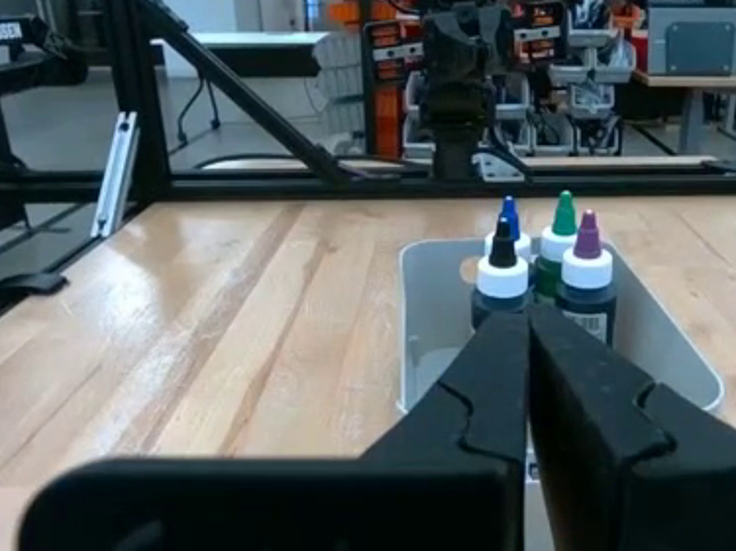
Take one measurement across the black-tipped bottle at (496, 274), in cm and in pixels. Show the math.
Actual span ≈ 2.8 cm
Opposite edges: (477, 274), (528, 274)
Span in the image = 528 − 477 = 51 px
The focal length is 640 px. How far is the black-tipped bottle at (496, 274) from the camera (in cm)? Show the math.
Depth = focal length × actual span / span in the image = 640 × 2.8 / 51 = 35.1 cm
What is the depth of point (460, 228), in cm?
67.1
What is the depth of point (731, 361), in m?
0.426
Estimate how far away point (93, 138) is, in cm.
322.8
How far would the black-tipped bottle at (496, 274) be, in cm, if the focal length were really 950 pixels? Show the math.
Depth = focal length × actual span / span in the image = 950 × 2.8 / 51 = 52.2 cm
